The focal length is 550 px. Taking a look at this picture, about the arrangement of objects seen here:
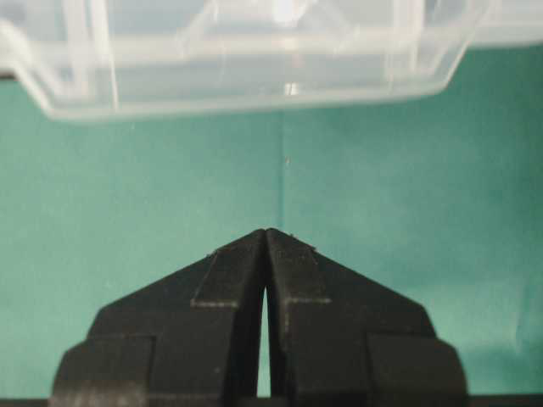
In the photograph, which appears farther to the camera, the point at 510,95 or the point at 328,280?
the point at 510,95

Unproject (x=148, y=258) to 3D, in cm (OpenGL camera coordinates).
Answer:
(-6.3, -2.5, -29.3)

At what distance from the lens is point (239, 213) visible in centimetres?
29.6

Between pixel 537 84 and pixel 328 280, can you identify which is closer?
pixel 328 280

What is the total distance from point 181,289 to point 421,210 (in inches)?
9.76

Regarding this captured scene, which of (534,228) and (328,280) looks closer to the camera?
(328,280)

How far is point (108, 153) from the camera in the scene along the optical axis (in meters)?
0.27

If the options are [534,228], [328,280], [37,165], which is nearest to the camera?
[328,280]

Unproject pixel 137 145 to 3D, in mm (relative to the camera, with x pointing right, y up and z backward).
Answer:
(-65, 33, -275)

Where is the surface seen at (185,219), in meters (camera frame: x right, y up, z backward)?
(-0.044, -0.004, -0.291)

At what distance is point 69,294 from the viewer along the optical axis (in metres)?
0.29

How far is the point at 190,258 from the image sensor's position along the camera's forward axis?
11.70 inches

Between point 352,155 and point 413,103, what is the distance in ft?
0.14

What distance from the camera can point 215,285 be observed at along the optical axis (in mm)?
97

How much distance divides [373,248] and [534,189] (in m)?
0.10

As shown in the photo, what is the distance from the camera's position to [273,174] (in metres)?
0.29

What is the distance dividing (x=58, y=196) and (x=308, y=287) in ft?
0.69

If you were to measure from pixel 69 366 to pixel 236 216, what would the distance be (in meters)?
0.23

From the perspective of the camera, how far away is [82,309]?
29.2 centimetres

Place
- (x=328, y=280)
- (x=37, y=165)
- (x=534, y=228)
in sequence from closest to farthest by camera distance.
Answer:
(x=328, y=280), (x=37, y=165), (x=534, y=228)

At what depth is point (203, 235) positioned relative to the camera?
0.29m

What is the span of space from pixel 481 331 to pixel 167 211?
0.21 metres

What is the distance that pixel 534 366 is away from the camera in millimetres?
370
